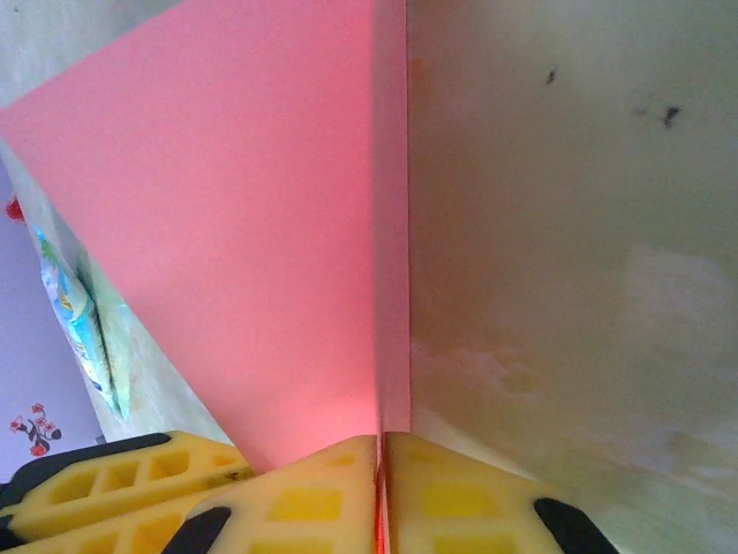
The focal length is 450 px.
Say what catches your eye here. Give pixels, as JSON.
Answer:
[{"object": "red sheet", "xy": [231, 231]}]

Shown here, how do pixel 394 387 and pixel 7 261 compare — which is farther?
pixel 7 261

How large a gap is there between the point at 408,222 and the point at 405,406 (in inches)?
1.84

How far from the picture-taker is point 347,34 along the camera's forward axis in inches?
3.30

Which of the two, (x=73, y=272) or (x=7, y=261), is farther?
(x=7, y=261)

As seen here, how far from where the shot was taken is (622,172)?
0.063m

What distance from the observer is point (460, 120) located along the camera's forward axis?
0.255 feet

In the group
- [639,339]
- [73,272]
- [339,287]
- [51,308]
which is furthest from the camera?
[51,308]

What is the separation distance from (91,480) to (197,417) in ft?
0.400

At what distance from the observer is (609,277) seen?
0.068m

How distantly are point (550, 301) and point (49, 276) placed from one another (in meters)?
0.388

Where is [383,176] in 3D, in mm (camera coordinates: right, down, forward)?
(2, -20, 89)

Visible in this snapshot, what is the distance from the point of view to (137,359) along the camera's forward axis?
0.985 feet

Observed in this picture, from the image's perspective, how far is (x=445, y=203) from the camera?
8.5 cm

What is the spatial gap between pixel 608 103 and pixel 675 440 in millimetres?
51

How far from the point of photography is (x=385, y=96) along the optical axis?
0.083m

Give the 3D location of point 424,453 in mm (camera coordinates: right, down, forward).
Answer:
(9, 31, 80)

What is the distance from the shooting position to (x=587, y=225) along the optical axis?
0.223 feet
